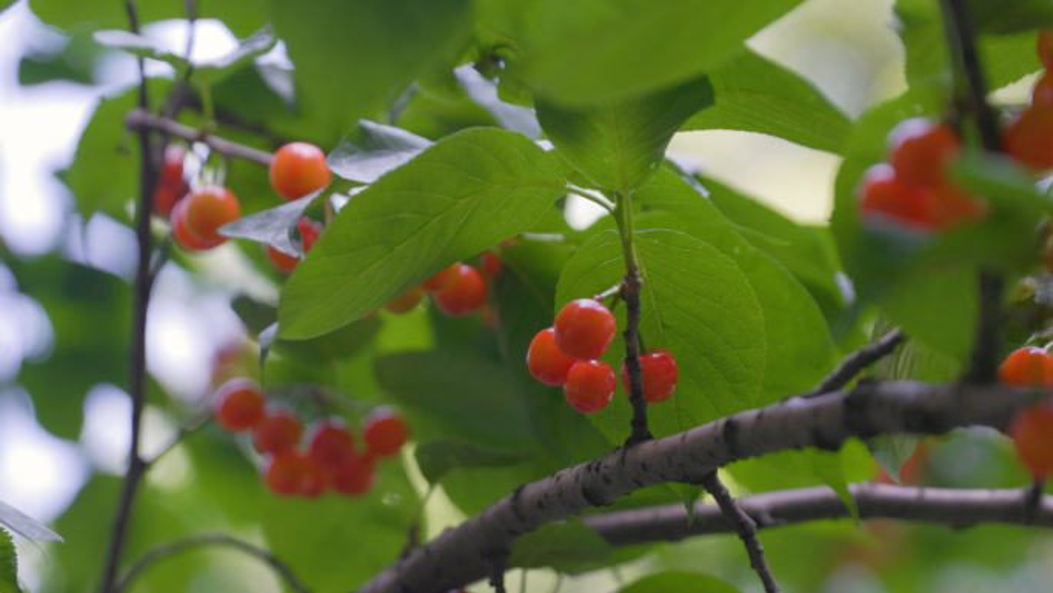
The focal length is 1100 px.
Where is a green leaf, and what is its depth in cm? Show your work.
Pixel: (417, 225)
Edge pixels: (279, 314), (541, 151)
Size in the image = sqrt((541 - 279)^2 + (314 - 151)^2) = 309 px
Physical size ≈ 5.7 cm
Distance = focal length * physical size / size in the image = 1100 * 5.7 / 309 = 20.3 cm
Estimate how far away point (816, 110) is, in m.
0.229
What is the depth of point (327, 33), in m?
0.159
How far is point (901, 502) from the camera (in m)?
0.287
